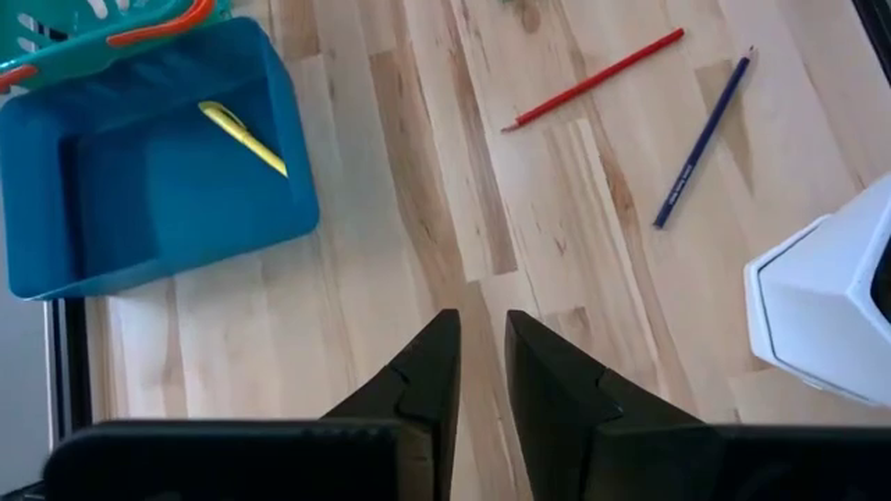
- What advance is still needed to bring the fingertips level with the green basket seen at (x=119, y=27)?
a. 29 centimetres
b. 15 centimetres
- a
- The dark blue coloured pencil seen at (x=726, y=98) — how much sideways and how much up or down to line up?
a. 22 centimetres right, 5 centimetres down
b. 22 centimetres left, 5 centimetres up
c. 22 centimetres right, 5 centimetres up
d. 22 centimetres left, 5 centimetres down
- c
- to get to the red pencil seen at (x=673, y=36), which way does the gripper go and how far on each axis
a. 18 centimetres left, 10 centimetres up, 33 centimetres forward
b. 18 centimetres right, 10 centimetres up, 33 centimetres forward
c. 18 centimetres right, 10 centimetres down, 33 centimetres forward
d. 18 centimetres left, 10 centimetres down, 33 centimetres forward
- b
